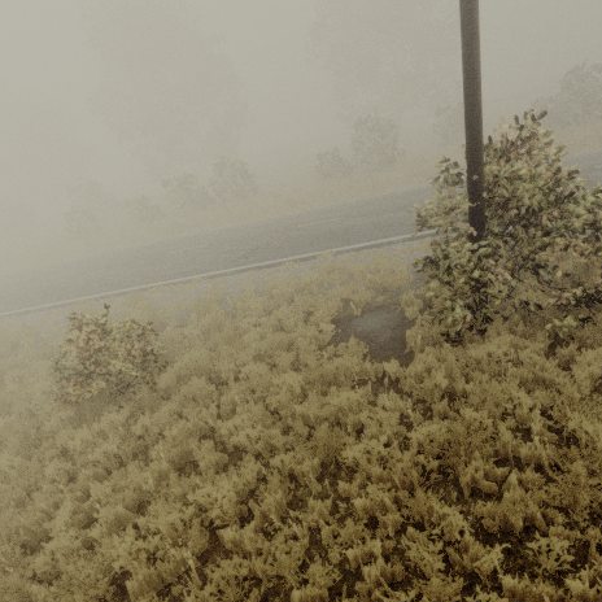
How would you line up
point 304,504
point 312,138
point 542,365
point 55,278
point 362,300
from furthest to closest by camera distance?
point 312,138, point 55,278, point 362,300, point 542,365, point 304,504

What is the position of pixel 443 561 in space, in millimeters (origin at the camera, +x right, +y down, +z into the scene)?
(1580, 2891, 4504)

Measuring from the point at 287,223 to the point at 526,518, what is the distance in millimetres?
15531

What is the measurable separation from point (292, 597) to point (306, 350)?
4861 mm

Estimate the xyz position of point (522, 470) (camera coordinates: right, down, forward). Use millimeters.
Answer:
(2888, 2213, 5295)

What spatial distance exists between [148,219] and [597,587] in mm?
28698

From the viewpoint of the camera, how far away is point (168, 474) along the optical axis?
21.3ft

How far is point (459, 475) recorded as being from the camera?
17.3ft

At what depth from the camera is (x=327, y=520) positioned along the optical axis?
5272mm

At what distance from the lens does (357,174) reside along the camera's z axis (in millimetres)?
29742

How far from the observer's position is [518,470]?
5307 mm

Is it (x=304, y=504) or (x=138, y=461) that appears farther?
(x=138, y=461)

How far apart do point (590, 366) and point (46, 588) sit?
8.15 metres

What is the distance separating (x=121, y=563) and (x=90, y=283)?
46.8 feet

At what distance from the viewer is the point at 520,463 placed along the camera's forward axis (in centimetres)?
538

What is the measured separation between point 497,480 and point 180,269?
13.4 m

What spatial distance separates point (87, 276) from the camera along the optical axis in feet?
58.8

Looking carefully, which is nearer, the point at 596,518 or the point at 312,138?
the point at 596,518

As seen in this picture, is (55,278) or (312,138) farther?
(312,138)

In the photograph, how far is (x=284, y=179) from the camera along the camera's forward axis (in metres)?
33.6

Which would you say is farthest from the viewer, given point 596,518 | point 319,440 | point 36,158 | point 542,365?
point 36,158
